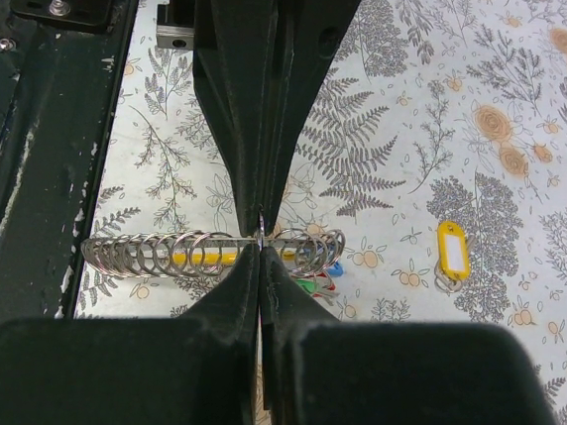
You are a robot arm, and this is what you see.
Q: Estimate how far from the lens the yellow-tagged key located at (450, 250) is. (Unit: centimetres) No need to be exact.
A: The yellow-tagged key located at (450, 250) sits about 30 centimetres away.
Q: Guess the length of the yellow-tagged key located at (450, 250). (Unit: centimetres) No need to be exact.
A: Around 5 centimetres, longest side.
